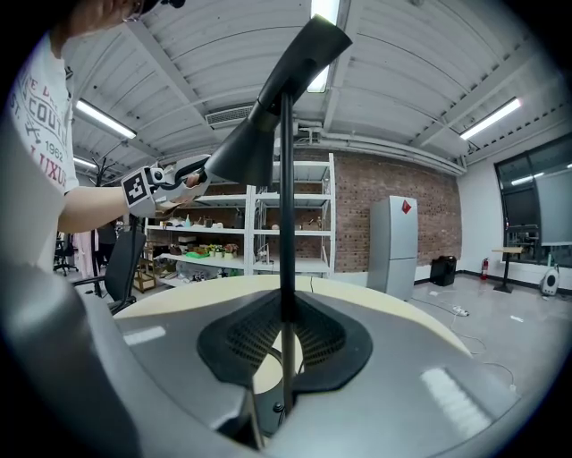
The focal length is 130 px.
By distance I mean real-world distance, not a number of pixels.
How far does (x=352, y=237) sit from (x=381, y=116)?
6.680 feet

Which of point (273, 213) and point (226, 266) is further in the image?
point (273, 213)

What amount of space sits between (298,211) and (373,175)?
1494 millimetres

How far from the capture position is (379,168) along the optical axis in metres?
2.087

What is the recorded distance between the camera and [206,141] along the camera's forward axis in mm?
2326

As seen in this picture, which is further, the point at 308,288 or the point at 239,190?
the point at 239,190

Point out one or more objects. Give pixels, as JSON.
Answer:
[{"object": "thin upright stem", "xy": [286, 179]}]

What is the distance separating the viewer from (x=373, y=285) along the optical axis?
1.776 meters

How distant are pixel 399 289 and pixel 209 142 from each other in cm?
421.9

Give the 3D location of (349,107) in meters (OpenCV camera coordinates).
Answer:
(0.897, -1.749, 1.513)

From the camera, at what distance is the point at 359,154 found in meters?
2.125

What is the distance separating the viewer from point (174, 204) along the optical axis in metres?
0.213

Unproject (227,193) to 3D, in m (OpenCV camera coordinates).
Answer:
(-1.050, -0.560, 2.181)

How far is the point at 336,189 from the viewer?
2.129 metres

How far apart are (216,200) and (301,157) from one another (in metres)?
1.559

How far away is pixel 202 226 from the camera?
66.62 inches

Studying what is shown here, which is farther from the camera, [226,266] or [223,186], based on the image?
[223,186]

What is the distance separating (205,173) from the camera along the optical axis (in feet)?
0.763
